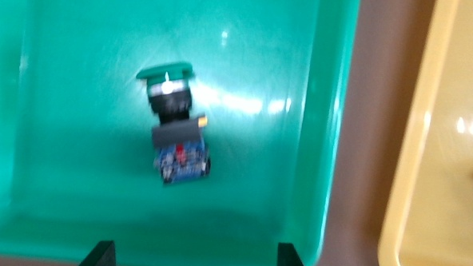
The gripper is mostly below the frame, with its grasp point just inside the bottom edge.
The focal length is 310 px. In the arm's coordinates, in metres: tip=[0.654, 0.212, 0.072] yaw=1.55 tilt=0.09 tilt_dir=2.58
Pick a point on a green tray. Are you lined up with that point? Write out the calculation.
Green tray: pixel (61, 177)
Going straight down, the gripper lands at: (200, 214)
Offset right in the image ≈ -0.104 m
Offset up in the image ≈ 0.030 m
Image right, in the arm's axes = (cos(yaw), sin(yaw)) = (cos(1.55), sin(1.55)) = (0.021, 1.000)
Image up, in the arm's axes = (-sin(yaw), cos(yaw)) = (-1.000, 0.021)
Move = offset right · image right + offset up · image up = -0.104 · (0.021, 1.000) + 0.030 · (-1.000, 0.021) = (-0.032, -0.103) m
Goal = tip + move = (0.654, 0.212) + (-0.032, -0.103) = (0.622, 0.109) m
Distance to move = √((-0.032)² + (-0.103)²) = 0.108 m
Lined up (within 0.02 m)? 0.108 ≥ 0.02, so no
